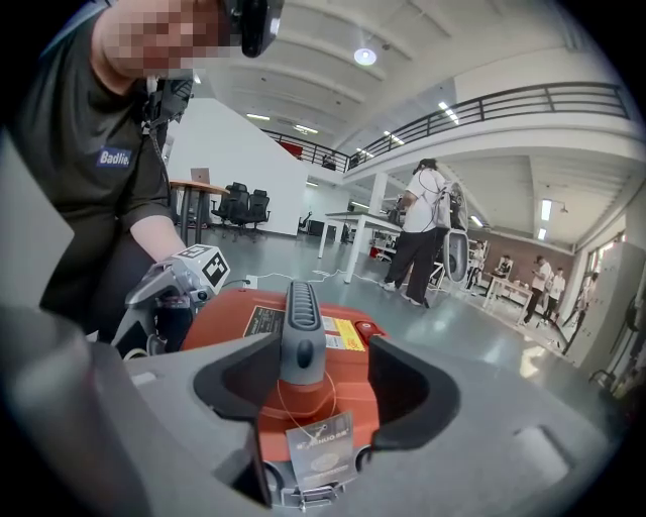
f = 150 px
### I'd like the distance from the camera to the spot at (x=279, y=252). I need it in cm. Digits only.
228.2

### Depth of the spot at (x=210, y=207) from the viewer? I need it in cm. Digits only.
322.0

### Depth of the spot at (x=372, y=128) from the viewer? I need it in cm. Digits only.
525.0

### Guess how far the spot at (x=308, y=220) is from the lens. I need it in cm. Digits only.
684.1

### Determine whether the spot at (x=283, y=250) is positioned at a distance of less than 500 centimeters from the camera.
Yes.

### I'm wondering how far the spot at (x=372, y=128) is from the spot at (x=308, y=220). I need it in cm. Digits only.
509.9

